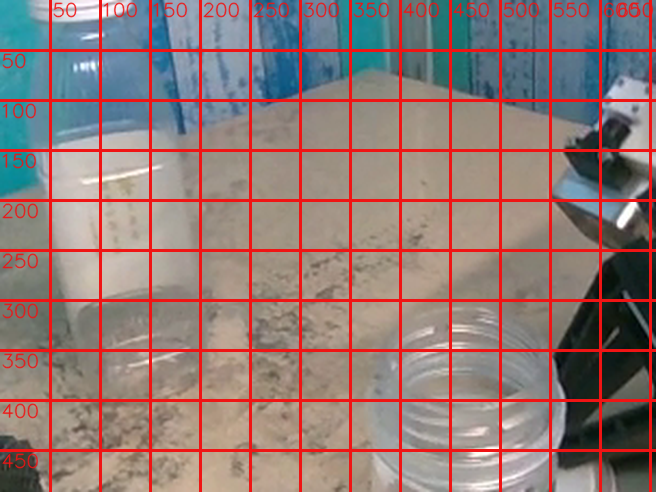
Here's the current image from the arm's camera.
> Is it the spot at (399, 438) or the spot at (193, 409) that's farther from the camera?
spot at (193, 409)
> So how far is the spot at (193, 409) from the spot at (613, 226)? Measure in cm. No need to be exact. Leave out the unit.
22
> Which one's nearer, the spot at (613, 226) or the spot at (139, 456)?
spot at (613, 226)
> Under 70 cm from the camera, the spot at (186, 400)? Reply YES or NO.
YES
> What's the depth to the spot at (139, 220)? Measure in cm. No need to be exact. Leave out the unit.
38
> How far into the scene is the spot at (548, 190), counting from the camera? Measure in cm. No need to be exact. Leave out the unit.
60
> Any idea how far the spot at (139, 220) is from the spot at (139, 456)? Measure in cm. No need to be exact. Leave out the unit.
10
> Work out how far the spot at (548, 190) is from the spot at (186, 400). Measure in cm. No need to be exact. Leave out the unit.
31
